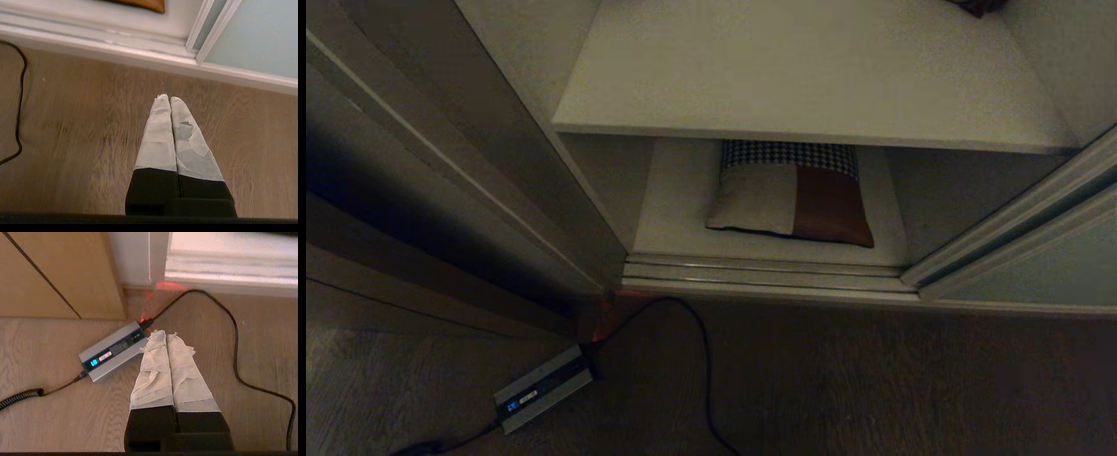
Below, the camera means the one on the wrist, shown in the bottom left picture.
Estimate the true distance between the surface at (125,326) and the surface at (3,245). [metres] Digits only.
0.374
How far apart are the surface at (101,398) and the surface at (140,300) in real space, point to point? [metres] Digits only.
0.372
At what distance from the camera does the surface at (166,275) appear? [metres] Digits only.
0.691
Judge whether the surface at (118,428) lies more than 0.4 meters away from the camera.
Yes
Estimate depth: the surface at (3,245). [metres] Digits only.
0.366
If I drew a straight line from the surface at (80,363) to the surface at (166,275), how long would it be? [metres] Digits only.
0.419
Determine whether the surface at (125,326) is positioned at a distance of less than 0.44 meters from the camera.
No
